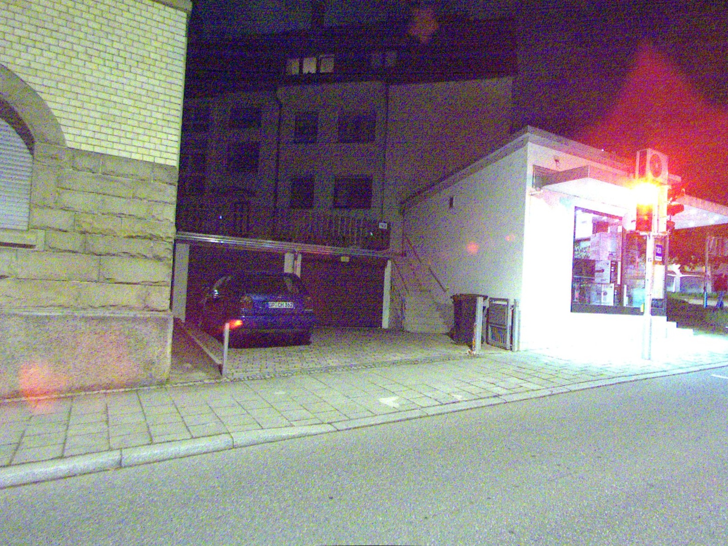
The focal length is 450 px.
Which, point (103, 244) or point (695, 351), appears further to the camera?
point (695, 351)

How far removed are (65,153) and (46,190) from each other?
0.46m

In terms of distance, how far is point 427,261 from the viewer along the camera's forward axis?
13.7 m

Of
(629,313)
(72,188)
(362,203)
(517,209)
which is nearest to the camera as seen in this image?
(72,188)

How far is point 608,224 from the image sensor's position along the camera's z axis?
10900 mm

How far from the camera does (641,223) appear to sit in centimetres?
827

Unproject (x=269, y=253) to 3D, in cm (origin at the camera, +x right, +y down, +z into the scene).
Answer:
(-268, -53, 1279)

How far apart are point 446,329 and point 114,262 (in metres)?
8.47

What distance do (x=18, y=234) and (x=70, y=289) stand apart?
0.74 meters

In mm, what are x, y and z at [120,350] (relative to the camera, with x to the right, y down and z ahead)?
(-2844, 873, 5306)

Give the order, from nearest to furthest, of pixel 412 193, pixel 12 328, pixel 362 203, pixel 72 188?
pixel 12 328
pixel 72 188
pixel 412 193
pixel 362 203

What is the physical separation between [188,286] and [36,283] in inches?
277

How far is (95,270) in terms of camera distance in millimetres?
5296

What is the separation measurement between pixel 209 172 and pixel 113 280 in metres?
15.5

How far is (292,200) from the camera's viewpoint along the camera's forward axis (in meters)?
19.4

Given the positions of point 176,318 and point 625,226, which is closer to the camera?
point 625,226

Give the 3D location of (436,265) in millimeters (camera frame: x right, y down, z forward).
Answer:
(2133, -208, 13165)

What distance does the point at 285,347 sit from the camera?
8.17m

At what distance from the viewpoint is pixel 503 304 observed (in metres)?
8.95

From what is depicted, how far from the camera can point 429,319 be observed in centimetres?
1253

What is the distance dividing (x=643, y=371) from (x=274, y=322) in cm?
628

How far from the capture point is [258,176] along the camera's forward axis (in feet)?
63.1
